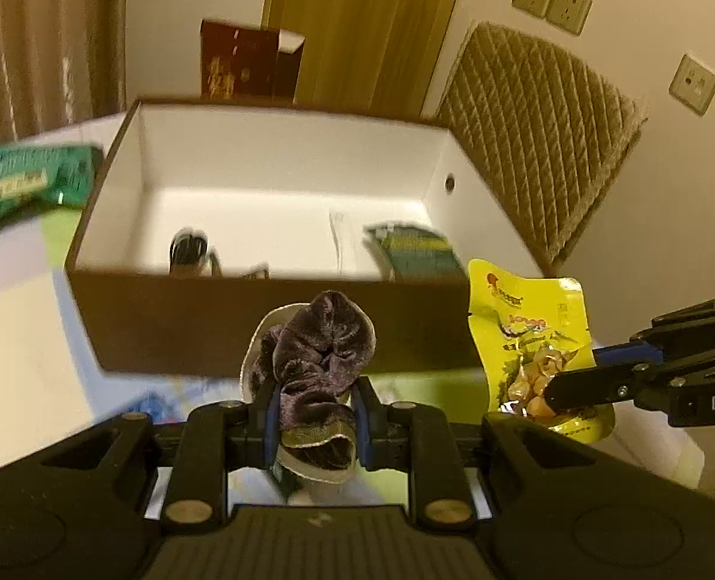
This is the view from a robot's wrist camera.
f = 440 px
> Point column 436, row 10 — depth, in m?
0.856 meters
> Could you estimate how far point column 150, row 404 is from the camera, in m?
0.287 meters
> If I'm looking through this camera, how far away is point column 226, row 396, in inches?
12.5 inches
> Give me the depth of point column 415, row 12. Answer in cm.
82.0 centimeters
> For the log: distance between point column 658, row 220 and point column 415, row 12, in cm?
66.6 centimeters
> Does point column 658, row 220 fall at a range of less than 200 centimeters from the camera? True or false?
true
